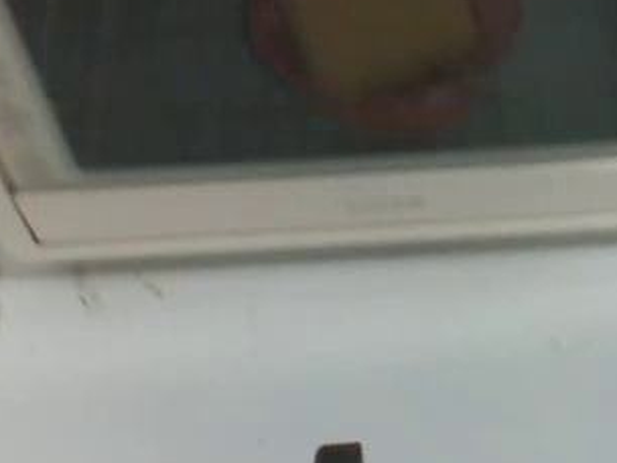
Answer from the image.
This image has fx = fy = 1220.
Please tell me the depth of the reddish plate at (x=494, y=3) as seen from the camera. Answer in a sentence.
The depth is 57.1 centimetres.
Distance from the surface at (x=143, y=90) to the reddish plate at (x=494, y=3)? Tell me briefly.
17.9 centimetres or so.
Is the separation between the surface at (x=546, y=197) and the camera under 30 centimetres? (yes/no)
no
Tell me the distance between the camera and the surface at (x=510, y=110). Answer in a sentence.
It's roughly 62.7 centimetres from the lens.
